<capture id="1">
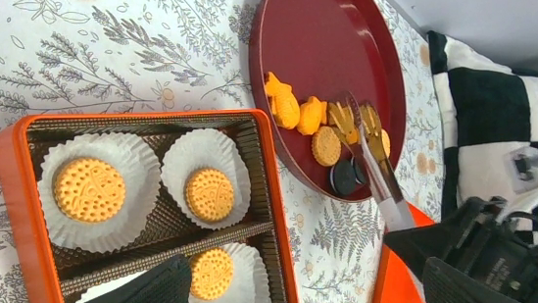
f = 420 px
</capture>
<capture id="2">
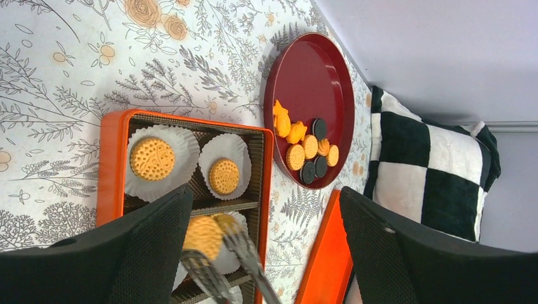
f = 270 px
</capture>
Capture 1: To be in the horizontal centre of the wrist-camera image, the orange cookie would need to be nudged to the right.
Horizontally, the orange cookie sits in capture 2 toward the left.
